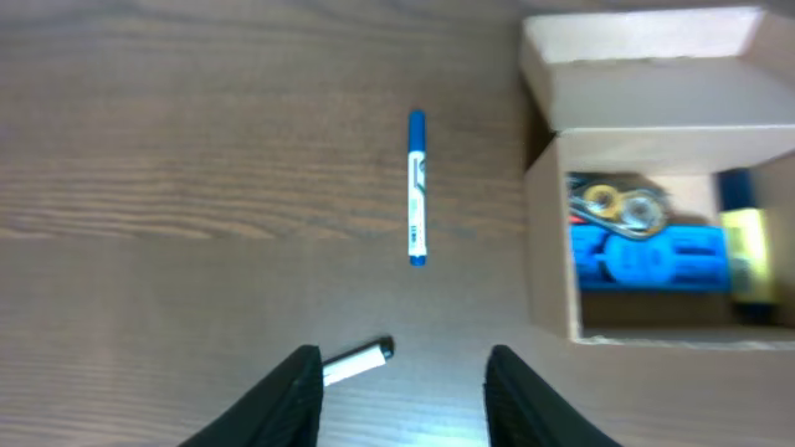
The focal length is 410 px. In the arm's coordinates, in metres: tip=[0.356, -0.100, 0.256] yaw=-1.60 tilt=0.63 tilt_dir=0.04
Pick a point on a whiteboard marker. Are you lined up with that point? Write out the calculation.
Whiteboard marker: at (417, 243)
Spot straight below the gripper: (412, 315)
Gap right in the image ≈ 0.005 m
Gap up in the image ≈ 0.060 m
Image right, in the arm's axes = (cos(yaw), sin(yaw)) = (cos(-1.60), sin(-1.60)) = (-0.029, -1.000)
Image up, in the arm's axes = (-sin(yaw), cos(yaw)) = (1.000, -0.029)
Move = gap right × image right + gap up × image up = 0.005 × (-0.029, -1.000) + 0.060 × (1.000, -0.029) = (0.060, -0.007) m
Target = tip + move = (0.356, -0.100) + (0.060, -0.007) = (0.416, -0.107) m
Length of the move = √(0.060² + (-0.007)²) = 0.060 m
Lined up (within 0.02 m)? 0.060 ≥ 0.02, so no
